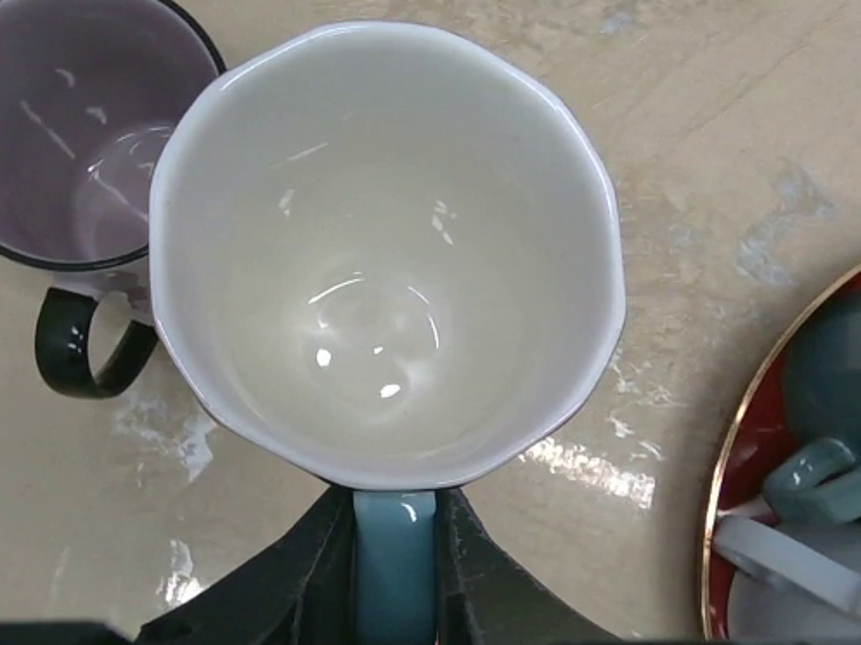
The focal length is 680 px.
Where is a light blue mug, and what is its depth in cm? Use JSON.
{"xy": [387, 264], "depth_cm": 14.1}
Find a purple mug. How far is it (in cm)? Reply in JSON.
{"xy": [54, 123], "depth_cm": 23.4}
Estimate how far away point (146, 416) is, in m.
0.27
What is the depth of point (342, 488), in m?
0.14
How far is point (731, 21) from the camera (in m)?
0.30
